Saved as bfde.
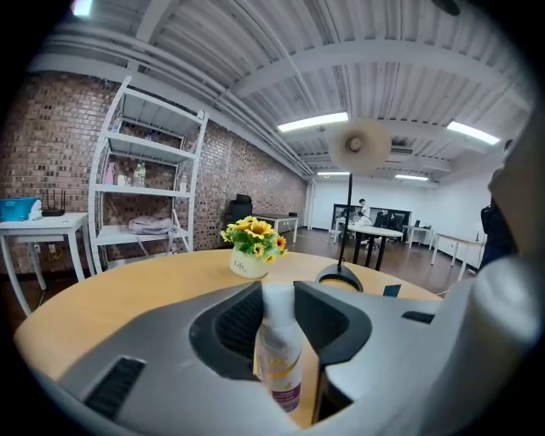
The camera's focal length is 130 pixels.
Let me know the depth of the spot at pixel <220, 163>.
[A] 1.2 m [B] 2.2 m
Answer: [B]
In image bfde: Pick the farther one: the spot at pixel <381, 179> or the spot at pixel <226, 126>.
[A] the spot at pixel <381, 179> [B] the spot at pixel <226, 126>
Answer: [A]
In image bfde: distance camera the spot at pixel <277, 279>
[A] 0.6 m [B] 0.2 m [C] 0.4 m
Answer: [C]
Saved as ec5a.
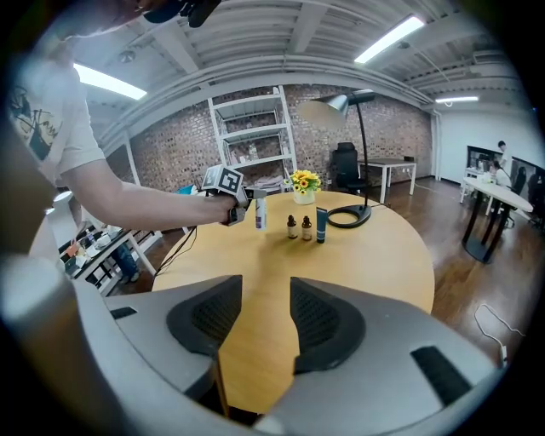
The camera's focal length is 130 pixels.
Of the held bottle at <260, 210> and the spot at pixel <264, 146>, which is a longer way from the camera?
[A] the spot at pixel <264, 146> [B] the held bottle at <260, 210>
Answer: [A]
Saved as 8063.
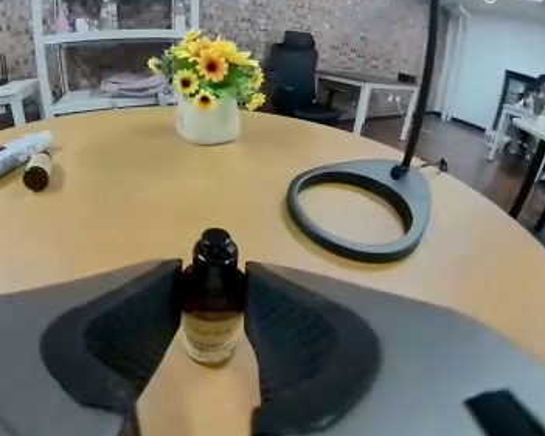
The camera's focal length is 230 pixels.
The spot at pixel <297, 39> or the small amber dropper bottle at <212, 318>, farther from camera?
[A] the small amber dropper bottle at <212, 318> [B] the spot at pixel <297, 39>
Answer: [B]
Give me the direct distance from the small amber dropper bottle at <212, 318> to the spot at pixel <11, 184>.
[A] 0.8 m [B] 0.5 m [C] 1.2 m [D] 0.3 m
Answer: [D]
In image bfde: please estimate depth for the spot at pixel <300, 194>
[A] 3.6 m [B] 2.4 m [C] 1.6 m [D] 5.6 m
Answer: [D]
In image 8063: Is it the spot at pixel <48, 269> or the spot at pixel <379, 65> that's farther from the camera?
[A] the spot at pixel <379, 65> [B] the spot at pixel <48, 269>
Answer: [A]
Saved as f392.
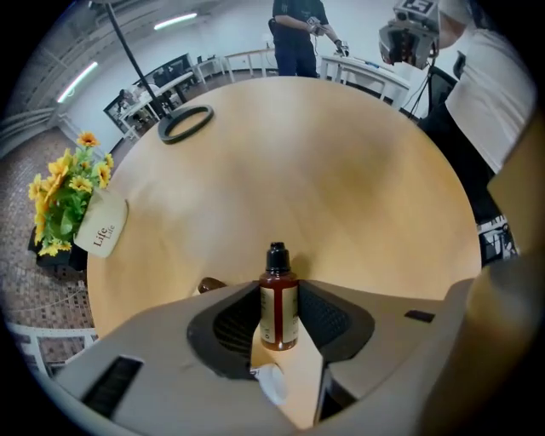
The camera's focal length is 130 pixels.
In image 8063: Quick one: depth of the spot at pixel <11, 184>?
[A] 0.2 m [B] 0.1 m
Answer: [A]
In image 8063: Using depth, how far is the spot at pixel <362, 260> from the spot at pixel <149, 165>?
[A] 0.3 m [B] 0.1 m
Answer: [A]
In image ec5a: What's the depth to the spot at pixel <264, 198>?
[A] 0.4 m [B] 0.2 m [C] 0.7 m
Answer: [A]
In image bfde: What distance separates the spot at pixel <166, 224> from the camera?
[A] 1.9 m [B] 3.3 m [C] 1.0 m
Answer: [C]
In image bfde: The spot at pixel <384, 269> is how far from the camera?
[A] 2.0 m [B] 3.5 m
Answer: [A]
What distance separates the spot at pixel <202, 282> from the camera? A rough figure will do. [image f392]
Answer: 0.1 m
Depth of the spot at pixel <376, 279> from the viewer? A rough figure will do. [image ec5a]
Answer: 0.2 m
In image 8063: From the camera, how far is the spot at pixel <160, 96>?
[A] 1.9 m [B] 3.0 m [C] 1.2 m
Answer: [C]
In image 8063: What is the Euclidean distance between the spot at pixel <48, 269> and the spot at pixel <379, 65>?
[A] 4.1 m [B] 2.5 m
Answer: [A]
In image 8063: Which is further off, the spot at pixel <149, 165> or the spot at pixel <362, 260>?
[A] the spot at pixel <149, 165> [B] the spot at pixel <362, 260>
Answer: [A]
